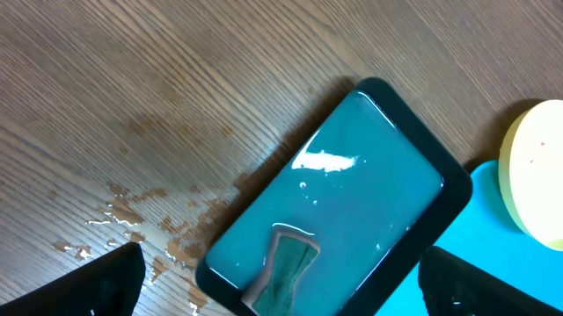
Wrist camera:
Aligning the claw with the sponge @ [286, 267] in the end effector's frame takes 0.4 cm to the right and 15.7 cm down.
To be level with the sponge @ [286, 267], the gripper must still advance 14.4 cm.
